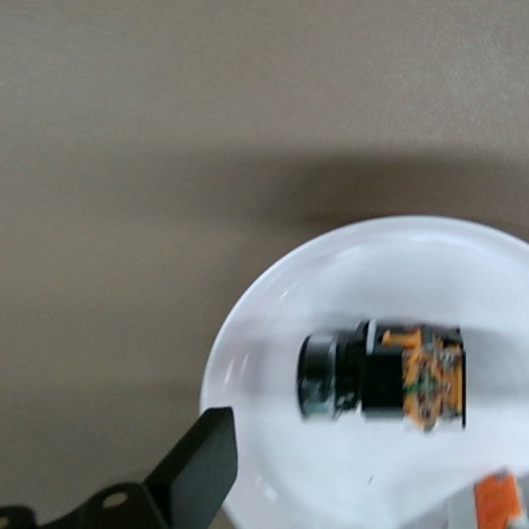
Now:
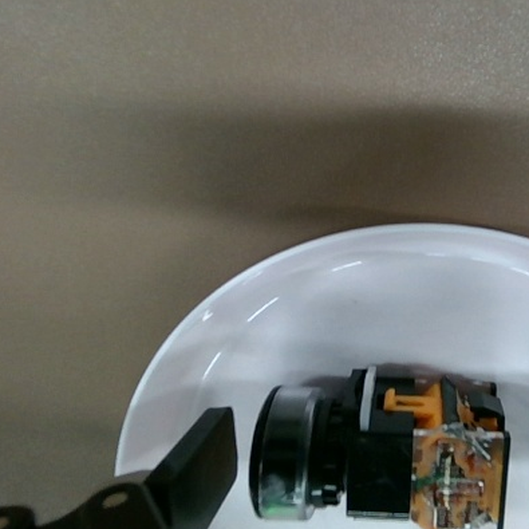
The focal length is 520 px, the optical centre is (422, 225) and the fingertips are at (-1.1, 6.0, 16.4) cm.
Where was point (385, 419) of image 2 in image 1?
[383, 350]
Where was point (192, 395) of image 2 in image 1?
[251, 347]
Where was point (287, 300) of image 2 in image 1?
[312, 277]
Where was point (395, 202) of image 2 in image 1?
[383, 206]
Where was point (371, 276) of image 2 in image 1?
[369, 256]
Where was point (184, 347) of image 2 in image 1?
[245, 312]
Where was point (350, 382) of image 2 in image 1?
[359, 327]
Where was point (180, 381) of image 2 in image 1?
[242, 337]
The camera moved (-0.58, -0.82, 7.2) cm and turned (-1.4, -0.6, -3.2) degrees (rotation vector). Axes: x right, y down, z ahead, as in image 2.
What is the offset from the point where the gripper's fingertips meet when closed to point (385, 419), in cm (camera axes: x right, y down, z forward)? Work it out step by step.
Same point in image 1: (383, 350)
Lens distortion: small
With the camera's turn undone = (383, 350) rotated by (1.4, 0.6, 3.2) degrees = (382, 334)
Disparity in y = 334 - 419 = -85 px
Pixels from centre = 334 - 225 = 109 px
Depth = (focal length × move down - pixels from centre × move ahead) / disparity = (520 × (-0.82) - 109 × 7.2) / (-85) = (-426.4 - 784.8) / (-85) = -1211.2 / (-85) = 14.2 cm
Right of the camera = (x - centre x) × depth / focal length = (385 - 422) × 14.2 / 520 = -1.0 cm
Down from the camera = (y - centre y) × depth / focal length = (419 - 225) × 14.2 / 520 = 5.3 cm
From the fingertips = (right, down, depth) - fingertips = (-1.0, 5.3, 14.2) - (-1.1, 6.0, 16.4) = (0.1, -0.7, -2.2) cm
Between the fingers? yes
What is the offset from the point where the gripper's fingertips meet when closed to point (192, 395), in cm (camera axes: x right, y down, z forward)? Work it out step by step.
Same point in image 1: (251, 347)
Lens distortion: small
With the camera's turn undone = (251, 347) rotated by (1.4, 0.6, 3.2) degrees = (252, 324)
Disparity in y = 324 - 395 = -71 px
Pixels from centre = 324 - 225 = 99 px
Depth = (focal length × move down - pixels from centre × move ahead) / disparity = (520 × (-0.82) - 99 × 7.2) / (-71) = (-426.4 - 712.8) / (-71) = -1139.2 / (-71) = 16.0 cm
Right of the camera = (x - centre x) × depth / focal length = (192 - 422) × 16.0 / 520 = -7.1 cm
Down from the camera = (y - centre y) × depth / focal length = (395 - 225) × 16.0 / 520 = 5.2 cm
From the fingertips = (right, down, depth) - fingertips = (-7.1, 5.2, 16.0) - (-1.1, 6.0, 16.4) = (-6.0, -0.8, -0.4) cm
Between the fingers? no
